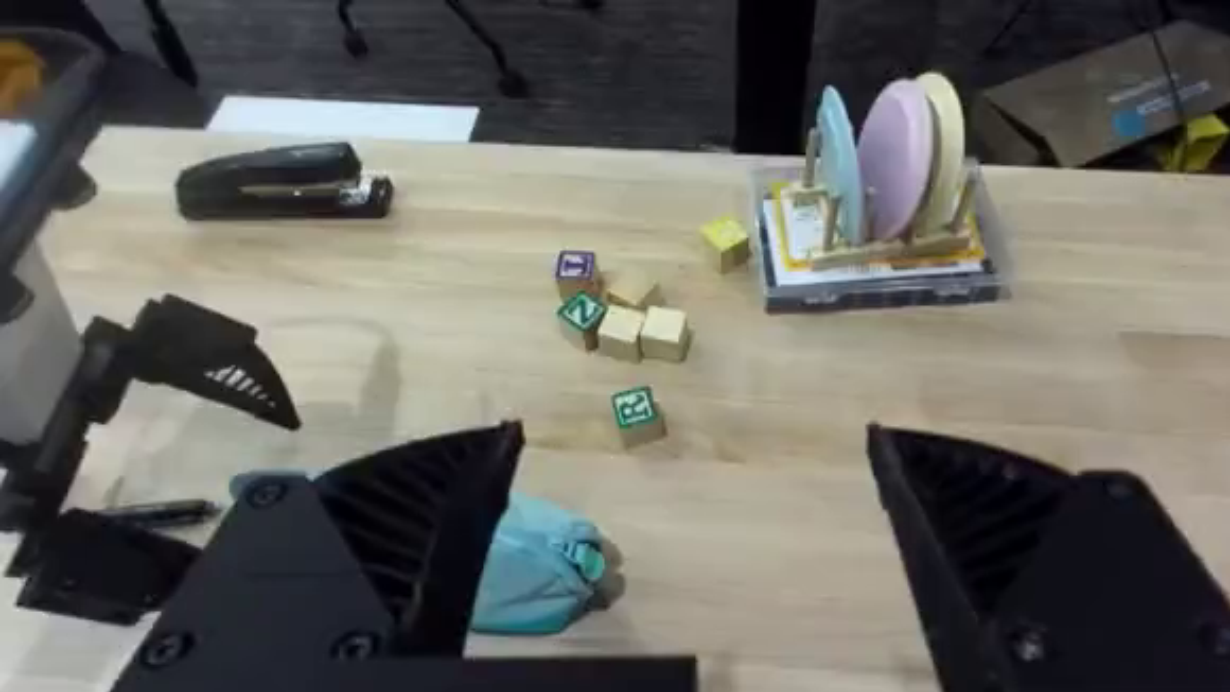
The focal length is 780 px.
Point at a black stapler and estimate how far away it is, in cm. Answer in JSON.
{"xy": [293, 181], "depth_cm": 66.7}
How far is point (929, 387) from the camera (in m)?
0.588
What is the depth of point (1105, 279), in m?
0.636
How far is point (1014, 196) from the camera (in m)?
0.686
